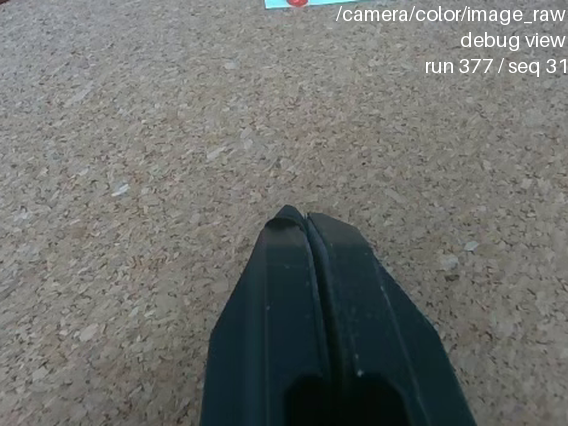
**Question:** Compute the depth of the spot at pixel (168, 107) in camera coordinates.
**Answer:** 5.2 inches

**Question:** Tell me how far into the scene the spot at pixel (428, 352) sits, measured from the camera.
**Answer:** 2.7 inches

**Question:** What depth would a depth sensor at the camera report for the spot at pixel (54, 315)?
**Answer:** 3.8 inches

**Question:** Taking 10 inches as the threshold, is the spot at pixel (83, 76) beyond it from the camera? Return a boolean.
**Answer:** False

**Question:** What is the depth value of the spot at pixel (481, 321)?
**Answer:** 3.7 inches

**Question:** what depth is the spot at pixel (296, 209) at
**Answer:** 4.4 inches

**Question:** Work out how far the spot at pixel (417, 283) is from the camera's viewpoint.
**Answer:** 3.9 inches

